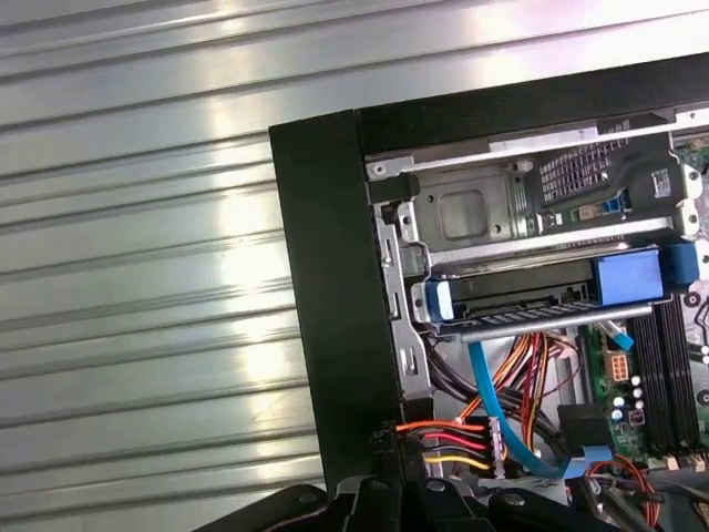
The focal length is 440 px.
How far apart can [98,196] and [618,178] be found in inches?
14.66

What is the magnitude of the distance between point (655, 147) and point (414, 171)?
114 mm

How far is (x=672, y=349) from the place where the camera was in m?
0.324

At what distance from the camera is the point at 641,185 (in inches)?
8.39

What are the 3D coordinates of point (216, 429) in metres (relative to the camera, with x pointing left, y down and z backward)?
(0.113, 0.130, -0.358)

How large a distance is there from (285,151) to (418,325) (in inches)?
3.76

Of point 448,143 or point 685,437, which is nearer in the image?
point 448,143

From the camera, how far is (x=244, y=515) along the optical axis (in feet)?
0.313

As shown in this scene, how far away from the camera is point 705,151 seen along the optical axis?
324mm

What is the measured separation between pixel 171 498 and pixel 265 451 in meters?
0.089

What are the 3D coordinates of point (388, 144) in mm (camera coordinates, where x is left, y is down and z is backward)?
(-14, -51, -175)

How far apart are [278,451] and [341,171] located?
0.877 ft

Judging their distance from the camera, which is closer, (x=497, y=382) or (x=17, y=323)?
(x=497, y=382)

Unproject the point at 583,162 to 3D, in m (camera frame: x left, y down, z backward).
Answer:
(-0.139, -0.066, -0.264)

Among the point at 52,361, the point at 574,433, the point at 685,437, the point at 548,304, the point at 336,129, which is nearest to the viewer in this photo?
the point at 574,433

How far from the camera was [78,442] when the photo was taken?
0.361m

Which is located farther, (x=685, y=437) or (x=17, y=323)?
(x=17, y=323)

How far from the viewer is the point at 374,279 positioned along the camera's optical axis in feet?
0.581

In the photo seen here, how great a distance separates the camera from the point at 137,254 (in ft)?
1.170

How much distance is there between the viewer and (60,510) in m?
0.362

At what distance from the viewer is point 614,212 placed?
24.4 centimetres

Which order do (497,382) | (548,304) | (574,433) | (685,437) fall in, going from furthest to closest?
(685,437) → (497,382) → (548,304) → (574,433)

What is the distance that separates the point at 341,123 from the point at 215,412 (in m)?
0.275
